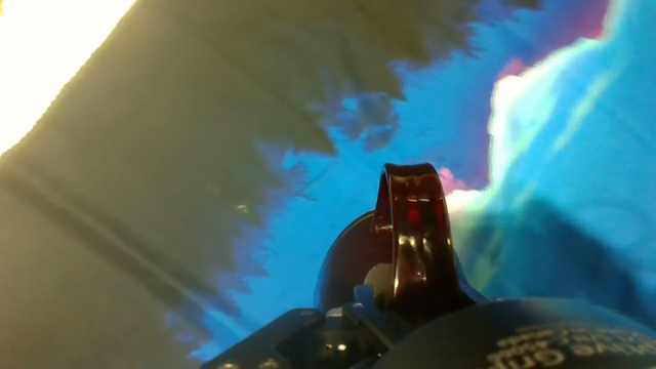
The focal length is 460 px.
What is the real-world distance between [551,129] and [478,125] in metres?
0.082

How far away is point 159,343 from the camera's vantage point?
0.470 meters

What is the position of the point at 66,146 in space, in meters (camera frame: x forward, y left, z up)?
(0.468, 0.270, 0.041)

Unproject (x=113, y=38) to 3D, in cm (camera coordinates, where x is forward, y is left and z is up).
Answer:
(47.7, 22.7, 15.2)

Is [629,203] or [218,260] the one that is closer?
[218,260]

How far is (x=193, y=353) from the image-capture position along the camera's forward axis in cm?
47.2

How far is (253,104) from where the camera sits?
0.486m

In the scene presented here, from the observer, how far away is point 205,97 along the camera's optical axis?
482 millimetres

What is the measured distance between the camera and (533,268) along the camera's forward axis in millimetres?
496

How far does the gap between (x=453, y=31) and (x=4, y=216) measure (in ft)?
1.644

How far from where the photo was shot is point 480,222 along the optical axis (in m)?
0.494

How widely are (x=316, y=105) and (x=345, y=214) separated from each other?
4.73 inches

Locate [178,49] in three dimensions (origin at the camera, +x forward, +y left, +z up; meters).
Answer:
(0.482, 0.161, 0.142)

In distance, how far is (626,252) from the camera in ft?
1.654

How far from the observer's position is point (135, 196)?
472 mm

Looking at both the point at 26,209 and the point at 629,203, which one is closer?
the point at 26,209

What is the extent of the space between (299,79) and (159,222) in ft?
0.680

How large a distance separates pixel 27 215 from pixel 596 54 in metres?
0.623

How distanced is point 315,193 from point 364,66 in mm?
146

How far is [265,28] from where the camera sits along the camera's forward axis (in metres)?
0.491
